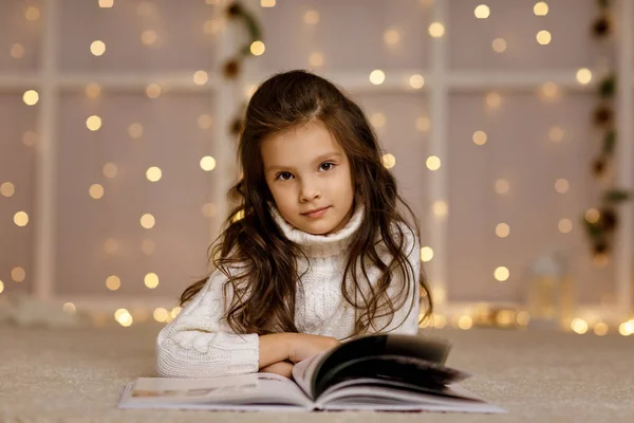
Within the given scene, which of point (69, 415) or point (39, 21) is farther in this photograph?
point (39, 21)

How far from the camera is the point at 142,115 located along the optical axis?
12.0 ft

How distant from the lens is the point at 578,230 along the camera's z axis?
3531mm

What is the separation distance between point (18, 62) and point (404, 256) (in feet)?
8.50

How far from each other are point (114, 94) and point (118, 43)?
21 centimetres

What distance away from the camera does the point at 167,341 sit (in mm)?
1481

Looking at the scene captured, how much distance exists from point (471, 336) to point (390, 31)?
4.88 feet

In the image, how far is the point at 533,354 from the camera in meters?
2.11

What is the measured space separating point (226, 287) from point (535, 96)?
233 cm

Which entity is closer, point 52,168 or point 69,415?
point 69,415

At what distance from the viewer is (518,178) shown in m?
3.56

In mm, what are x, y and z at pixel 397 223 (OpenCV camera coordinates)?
(152, 23, 1684)

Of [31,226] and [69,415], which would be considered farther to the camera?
[31,226]

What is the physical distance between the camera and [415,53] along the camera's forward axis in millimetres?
3600

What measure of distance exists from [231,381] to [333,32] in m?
2.49

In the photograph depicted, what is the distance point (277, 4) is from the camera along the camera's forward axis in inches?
142

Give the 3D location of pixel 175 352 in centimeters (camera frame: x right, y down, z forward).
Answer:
(-23, 23, 146)

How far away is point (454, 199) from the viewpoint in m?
3.57

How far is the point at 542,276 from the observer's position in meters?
3.35

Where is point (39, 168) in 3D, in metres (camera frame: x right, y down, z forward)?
(-1.12, -0.17, 3.62)

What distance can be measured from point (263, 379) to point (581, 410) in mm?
462
